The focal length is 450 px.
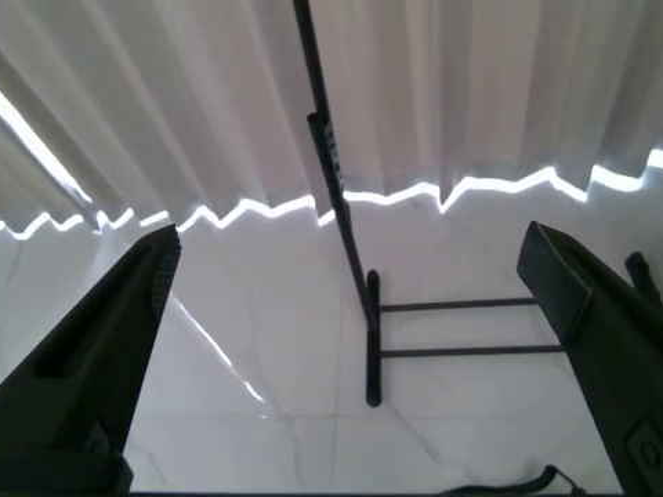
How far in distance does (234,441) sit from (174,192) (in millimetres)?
860

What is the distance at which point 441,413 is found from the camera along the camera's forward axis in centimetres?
110.9

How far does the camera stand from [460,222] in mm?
1424

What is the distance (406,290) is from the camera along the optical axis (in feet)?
4.339

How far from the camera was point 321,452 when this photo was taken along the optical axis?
1097mm

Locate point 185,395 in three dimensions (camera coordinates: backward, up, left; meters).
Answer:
(-1.236, -0.411, 0.407)

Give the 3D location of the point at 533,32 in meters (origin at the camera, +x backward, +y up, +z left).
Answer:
(-1.086, 0.514, -0.479)

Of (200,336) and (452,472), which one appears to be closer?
(452,472)

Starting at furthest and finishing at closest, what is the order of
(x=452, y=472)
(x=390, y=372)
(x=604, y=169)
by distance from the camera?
1. (x=604, y=169)
2. (x=390, y=372)
3. (x=452, y=472)

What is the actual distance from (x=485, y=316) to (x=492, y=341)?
0.073 m

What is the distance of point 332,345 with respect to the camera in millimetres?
1256

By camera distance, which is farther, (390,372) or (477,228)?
(477,228)

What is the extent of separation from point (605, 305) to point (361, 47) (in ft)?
3.589

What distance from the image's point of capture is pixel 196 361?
1292 millimetres

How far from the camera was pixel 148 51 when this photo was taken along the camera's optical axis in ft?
3.777

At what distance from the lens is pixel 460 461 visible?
104.1 centimetres

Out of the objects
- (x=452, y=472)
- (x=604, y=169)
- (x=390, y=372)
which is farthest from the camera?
(x=604, y=169)

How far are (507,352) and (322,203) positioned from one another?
2.366 feet

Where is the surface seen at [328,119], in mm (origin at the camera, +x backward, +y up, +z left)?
(-703, 200, 7)

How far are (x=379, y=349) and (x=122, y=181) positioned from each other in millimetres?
1040

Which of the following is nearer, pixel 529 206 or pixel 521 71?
pixel 521 71

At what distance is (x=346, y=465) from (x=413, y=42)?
104.7 centimetres

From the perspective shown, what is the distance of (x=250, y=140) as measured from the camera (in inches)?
54.36
